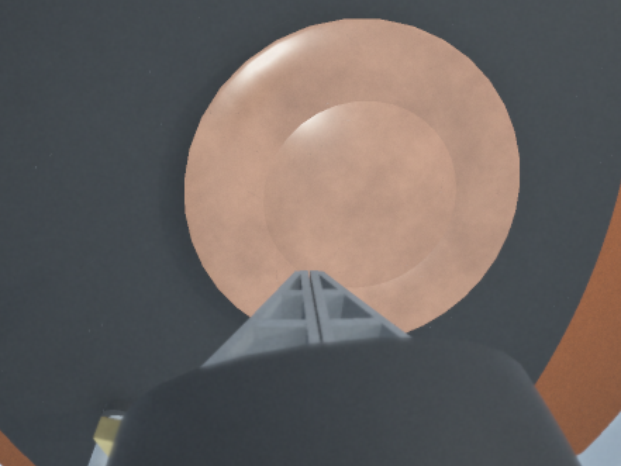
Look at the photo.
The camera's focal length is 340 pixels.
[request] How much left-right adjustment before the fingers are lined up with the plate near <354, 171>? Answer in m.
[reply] 0.044 m to the right.
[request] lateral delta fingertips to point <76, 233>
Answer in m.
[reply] 0.192 m to the left.
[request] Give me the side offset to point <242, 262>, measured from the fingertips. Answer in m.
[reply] 0.039 m to the left.
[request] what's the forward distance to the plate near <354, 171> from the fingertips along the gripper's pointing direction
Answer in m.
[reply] 0.138 m.
